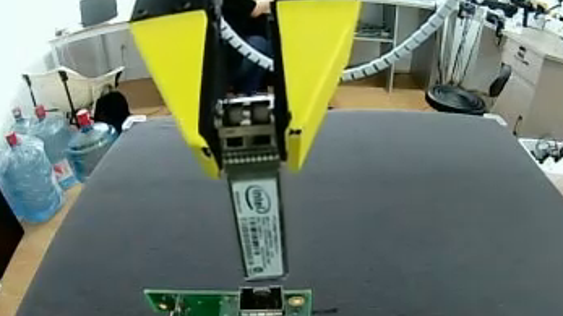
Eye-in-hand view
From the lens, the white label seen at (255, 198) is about 4.4 inches away.
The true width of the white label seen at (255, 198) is 0.6 inches.
